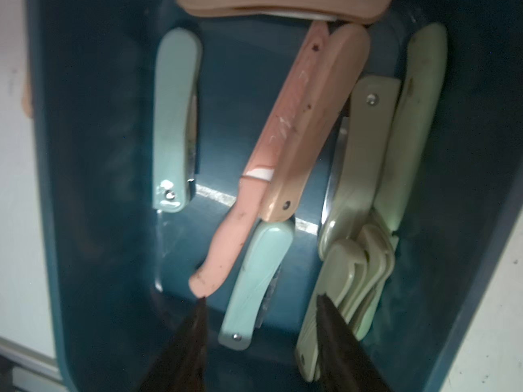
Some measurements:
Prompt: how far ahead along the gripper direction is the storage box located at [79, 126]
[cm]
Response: 5.7

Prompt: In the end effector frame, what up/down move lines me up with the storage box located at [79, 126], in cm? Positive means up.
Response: 4.3

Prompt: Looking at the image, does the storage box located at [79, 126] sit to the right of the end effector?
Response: Nope.

